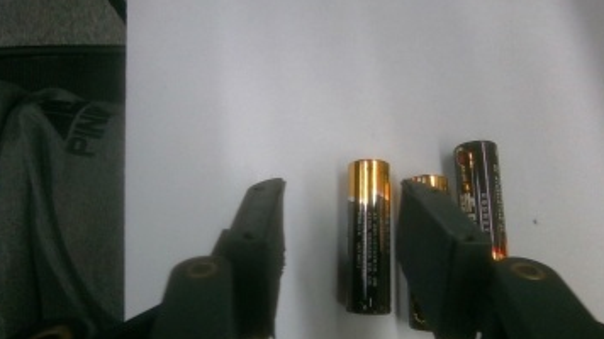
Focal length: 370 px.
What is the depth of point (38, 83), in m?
0.262
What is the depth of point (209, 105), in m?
0.136
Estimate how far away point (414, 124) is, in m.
0.139
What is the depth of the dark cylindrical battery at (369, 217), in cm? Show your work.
True span ≈ 5.0 cm
Edges: (368, 312), (370, 160)
Span in the image = √((370 − 368)² + (312 − 160)²) = 152 px
Distance from the camera = focal length × true span ÷ span in the image = 370 × 5.0 ÷ 152 = 12.2 cm
